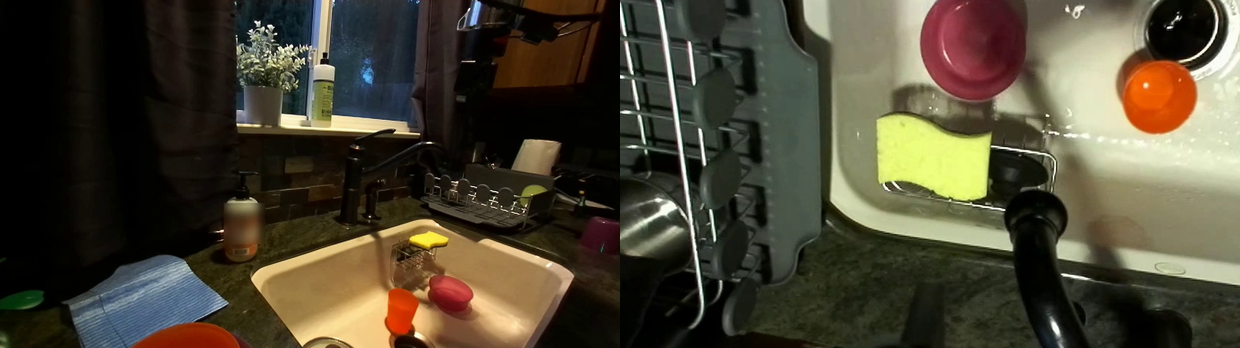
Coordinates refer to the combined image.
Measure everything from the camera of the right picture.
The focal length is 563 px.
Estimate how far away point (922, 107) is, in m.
0.695
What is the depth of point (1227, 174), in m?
0.693
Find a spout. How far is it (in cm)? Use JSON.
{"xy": [1045, 281], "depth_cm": 26.7}
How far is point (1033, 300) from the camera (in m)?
0.266
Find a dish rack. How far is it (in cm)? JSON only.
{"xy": [789, 164], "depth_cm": 50.8}
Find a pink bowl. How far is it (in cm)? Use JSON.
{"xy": [973, 43], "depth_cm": 64.6}
